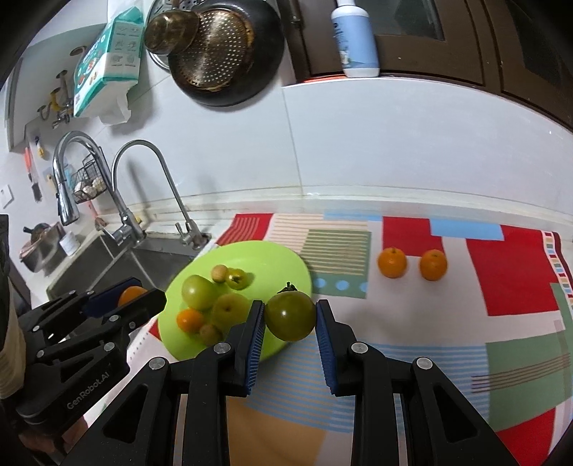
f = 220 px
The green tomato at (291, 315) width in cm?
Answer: 2.7
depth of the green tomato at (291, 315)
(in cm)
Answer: 10.5
